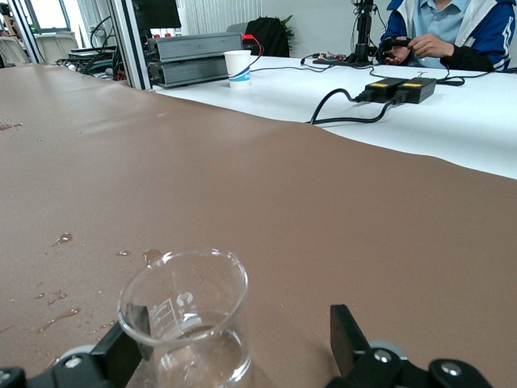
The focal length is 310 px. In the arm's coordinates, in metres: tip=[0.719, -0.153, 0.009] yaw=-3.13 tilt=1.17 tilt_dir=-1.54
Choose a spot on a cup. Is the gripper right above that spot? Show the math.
Cup: at (180, 306)
Going straight down, the gripper lands at: (241, 326)
Gap right in the image ≈ -0.036 m
Gap up in the image ≈ 0.012 m
Image right, in the arm's axes = (cos(yaw), sin(yaw)) = (cos(-3.13), sin(-3.13)) = (-1.000, -0.012)
Image up, in the arm's axes = (-sin(yaw), cos(yaw)) = (0.012, -1.000)
Move = gap right · image right + gap up · image up = -0.036 · (-1.000, -0.012) + 0.012 · (0.012, -1.000) = (0.036, -0.012) m
Target = tip + move = (0.719, -0.153) + (0.036, -0.012) = (0.755, -0.165) m
Distance to move = √(0.036² + (-0.012)²) = 0.038 m
Lined up (within 0.02 m)? 0.038 ≥ 0.02, so no
